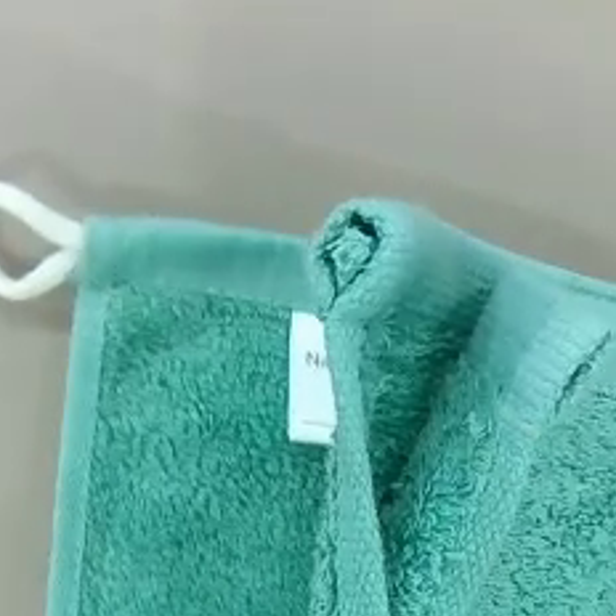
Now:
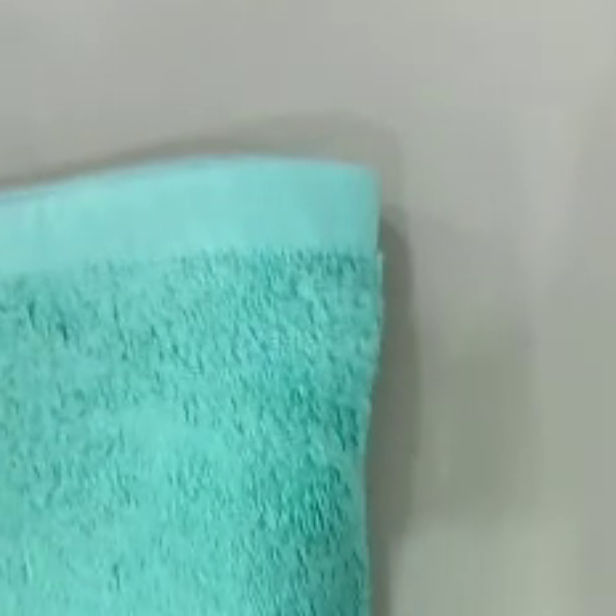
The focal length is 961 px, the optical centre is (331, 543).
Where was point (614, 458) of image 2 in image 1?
out of view
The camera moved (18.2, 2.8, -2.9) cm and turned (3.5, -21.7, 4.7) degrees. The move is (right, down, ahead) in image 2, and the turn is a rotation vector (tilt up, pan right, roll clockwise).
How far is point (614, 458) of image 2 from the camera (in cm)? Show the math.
Match in image 1: out of view, so can't triangulate
Estimated depth ~ 20.4 cm
